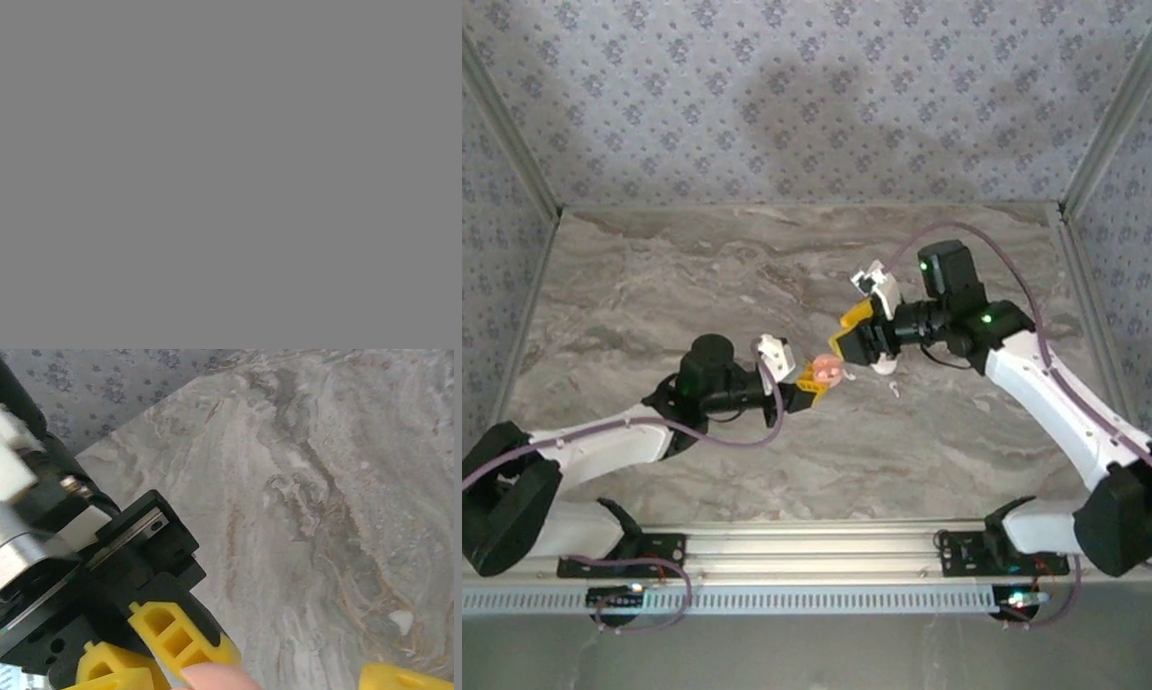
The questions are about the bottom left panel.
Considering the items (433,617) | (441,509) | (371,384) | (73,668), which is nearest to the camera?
(73,668)

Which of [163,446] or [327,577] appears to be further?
[163,446]

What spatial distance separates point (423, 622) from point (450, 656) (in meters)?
0.032

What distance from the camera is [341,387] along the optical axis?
50.6 cm

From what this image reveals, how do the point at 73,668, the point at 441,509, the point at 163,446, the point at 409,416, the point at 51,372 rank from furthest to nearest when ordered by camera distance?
the point at 51,372 > the point at 163,446 > the point at 409,416 > the point at 441,509 > the point at 73,668

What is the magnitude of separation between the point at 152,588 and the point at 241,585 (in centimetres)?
24.4

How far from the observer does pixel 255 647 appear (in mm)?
354

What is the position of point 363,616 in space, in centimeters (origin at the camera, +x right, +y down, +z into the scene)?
(11.9, 8.4, 32.7)

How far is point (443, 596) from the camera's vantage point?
30.8 cm

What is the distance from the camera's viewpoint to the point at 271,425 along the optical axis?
522mm

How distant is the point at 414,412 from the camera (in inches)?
17.02

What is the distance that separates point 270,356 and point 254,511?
0.299 meters

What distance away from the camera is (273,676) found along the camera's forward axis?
33.1 centimetres

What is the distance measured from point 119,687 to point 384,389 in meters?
0.489

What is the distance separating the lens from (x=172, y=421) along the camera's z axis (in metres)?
0.627

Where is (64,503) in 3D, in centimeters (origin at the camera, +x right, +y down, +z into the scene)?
(-5.0, -0.5, 12.3)

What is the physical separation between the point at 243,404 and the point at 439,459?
0.290m

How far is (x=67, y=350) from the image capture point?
24.89 inches

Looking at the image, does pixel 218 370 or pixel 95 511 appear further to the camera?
pixel 218 370

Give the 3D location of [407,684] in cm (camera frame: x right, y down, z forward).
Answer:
(3.7, 3.4, 7.6)

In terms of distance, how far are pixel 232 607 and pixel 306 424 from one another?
0.833 feet

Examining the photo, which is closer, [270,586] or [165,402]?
[270,586]

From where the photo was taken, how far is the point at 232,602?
39.2 centimetres
